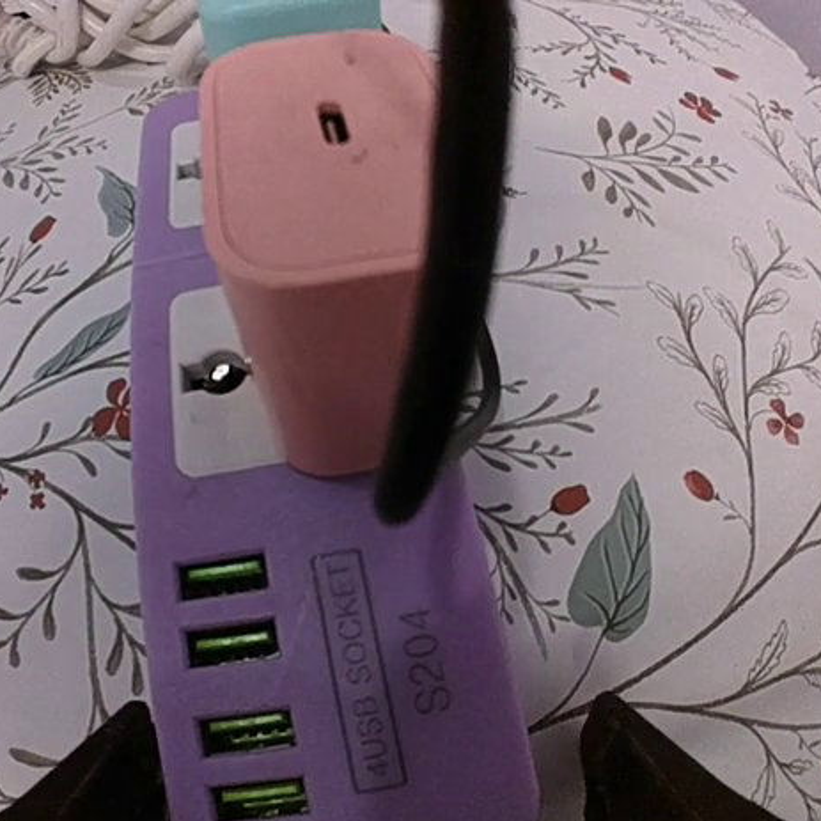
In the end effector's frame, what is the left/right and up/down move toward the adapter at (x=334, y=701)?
Left: 0.005 metres, up: 0.024 metres
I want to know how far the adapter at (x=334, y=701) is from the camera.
0.072 metres
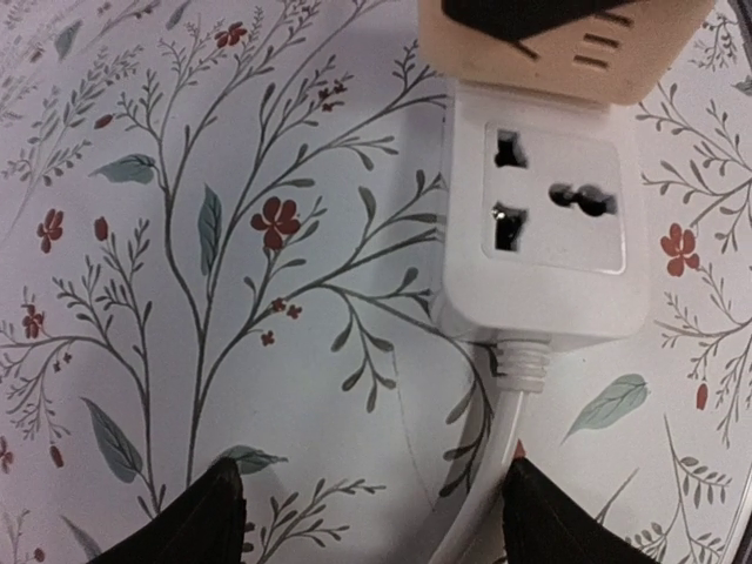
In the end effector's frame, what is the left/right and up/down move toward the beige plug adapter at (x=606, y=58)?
Right: 0.047 metres, up: 0.100 metres
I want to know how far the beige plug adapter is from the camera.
0.063 metres
